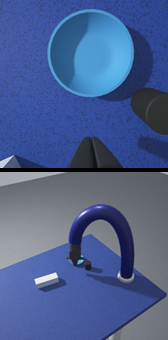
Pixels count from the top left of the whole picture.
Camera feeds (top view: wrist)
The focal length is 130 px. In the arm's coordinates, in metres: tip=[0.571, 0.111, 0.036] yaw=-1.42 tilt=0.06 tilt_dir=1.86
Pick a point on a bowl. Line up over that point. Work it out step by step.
Bowl: at (90, 52)
Spot straight below the gripper: (90, 123)
Error right in the image: about -0.001 m
Error up in the image: about 0.092 m
Image right, in the arm's axes = (cos(yaw), sin(yaw)) = (cos(-1.42), sin(-1.42)) = (0.150, -0.989)
Image up, in the arm's axes = (-sin(yaw), cos(yaw)) = (0.989, 0.150)
Move = error right * image right + error up * image up = -0.001 * (0.150, -0.989) + 0.092 * (0.989, 0.150) = (0.091, 0.015) m
Target = tip + move = (0.571, 0.111) + (0.091, 0.015) = (0.662, 0.126) m
Length of the move = sqrt(0.091^2 + 0.015^2) = 0.092 m
Lined up before moving (within 0.02 m)? 0.092 >= 0.02, so no
